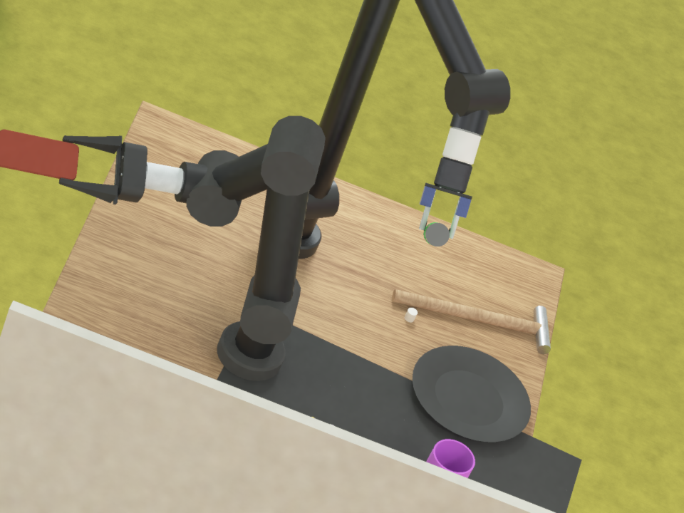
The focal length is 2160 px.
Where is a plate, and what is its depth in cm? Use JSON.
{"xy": [472, 393], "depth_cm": 413.1}
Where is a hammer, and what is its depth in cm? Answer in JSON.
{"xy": [483, 316], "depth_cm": 427.3}
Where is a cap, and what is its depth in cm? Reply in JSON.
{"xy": [410, 315], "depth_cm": 421.1}
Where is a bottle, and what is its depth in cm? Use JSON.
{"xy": [436, 234], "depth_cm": 379.2}
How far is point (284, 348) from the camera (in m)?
4.012
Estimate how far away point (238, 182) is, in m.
3.766
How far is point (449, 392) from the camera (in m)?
4.114
